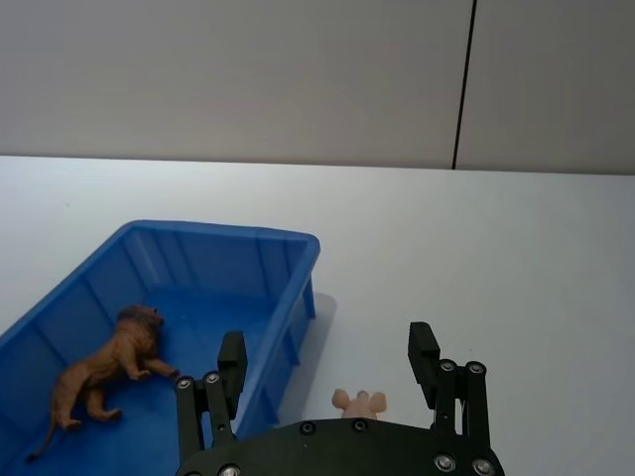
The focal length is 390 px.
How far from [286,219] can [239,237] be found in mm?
142

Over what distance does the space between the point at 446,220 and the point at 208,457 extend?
1.213ft

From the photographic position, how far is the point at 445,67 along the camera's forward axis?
446 millimetres

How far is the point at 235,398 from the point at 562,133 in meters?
0.482

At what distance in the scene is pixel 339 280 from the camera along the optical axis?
36.6cm

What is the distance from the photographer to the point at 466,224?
41.5cm

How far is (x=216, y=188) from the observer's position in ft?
1.722

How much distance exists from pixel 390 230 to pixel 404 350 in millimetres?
153

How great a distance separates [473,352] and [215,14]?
1.518ft

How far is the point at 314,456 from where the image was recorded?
10.3cm

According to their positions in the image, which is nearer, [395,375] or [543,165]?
[395,375]

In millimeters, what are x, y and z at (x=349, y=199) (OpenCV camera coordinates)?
(41, -47, 473)

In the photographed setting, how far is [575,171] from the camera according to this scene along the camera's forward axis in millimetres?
481

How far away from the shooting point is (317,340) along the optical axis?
313 mm

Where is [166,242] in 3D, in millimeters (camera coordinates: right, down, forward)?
(-131, 3, 341)

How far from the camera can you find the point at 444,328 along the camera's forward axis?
31.1cm

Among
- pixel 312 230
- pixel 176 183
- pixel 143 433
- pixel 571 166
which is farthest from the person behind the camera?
pixel 176 183

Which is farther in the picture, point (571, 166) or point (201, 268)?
point (571, 166)

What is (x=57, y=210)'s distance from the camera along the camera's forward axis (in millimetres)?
515

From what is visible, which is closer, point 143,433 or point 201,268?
point 143,433

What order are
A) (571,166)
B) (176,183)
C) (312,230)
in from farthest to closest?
(176,183), (571,166), (312,230)

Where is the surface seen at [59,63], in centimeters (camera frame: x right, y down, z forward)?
(-36.8, -25.0, 55.4)

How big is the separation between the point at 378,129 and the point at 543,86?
0.191 meters
